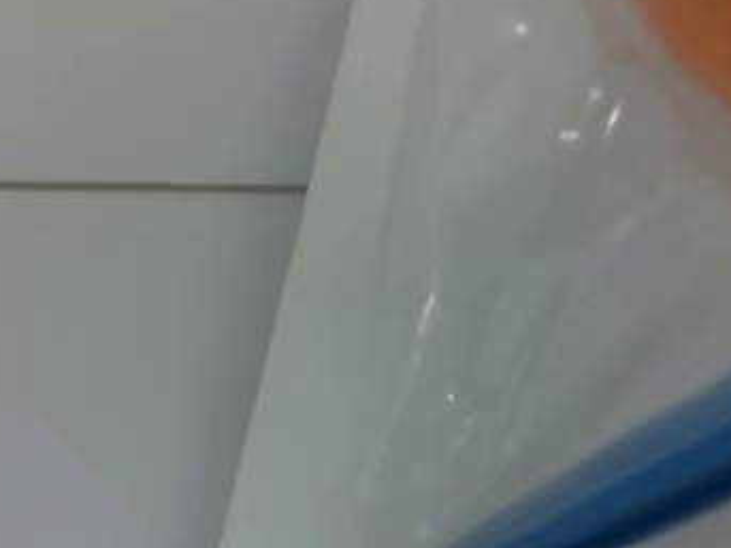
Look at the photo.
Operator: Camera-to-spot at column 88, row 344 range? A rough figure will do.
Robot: Roughly 39 centimetres.
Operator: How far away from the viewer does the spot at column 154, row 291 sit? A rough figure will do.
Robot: Roughly 37 centimetres.
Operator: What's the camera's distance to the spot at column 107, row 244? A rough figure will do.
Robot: Roughly 38 centimetres.
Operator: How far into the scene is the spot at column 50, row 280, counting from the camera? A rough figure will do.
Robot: Roughly 39 centimetres.
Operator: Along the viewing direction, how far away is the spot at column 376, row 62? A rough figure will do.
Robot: Roughly 29 centimetres.
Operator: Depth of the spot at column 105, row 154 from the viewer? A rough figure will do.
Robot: Roughly 37 centimetres.
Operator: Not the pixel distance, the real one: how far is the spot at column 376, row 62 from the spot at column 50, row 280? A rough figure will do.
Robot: Roughly 15 centimetres.
